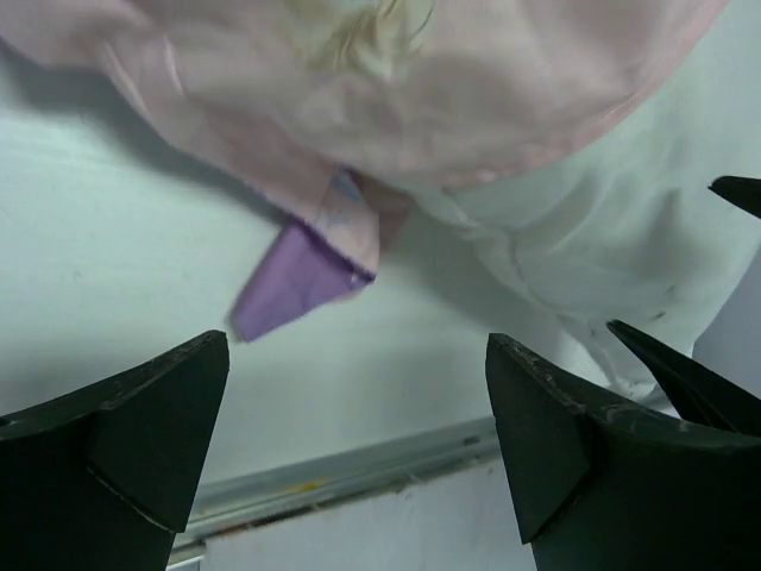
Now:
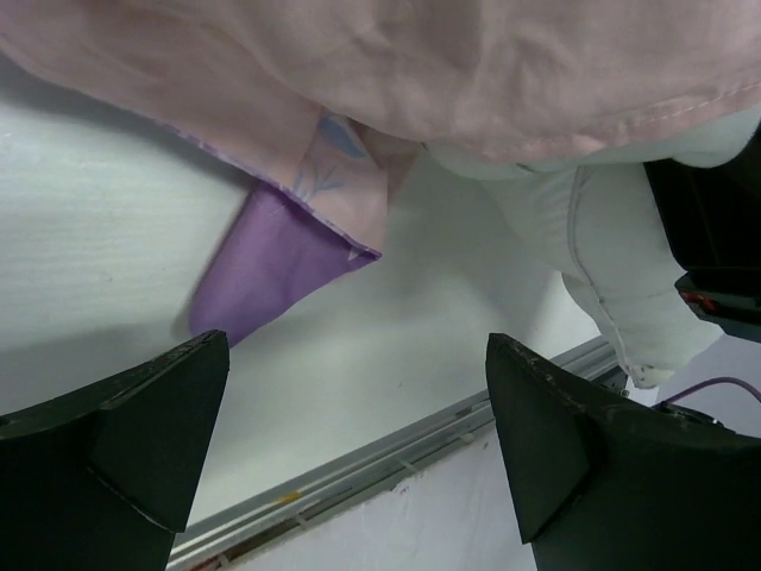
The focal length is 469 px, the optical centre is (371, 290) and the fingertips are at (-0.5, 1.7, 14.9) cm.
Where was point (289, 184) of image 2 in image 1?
[311, 219]
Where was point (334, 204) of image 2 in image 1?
[342, 234]
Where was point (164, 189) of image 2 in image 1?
[226, 224]
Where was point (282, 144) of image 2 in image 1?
[303, 195]
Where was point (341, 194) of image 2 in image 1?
[347, 228]
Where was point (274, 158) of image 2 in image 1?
[302, 202]
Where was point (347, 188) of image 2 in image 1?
[351, 224]
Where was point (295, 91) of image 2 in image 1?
[313, 154]
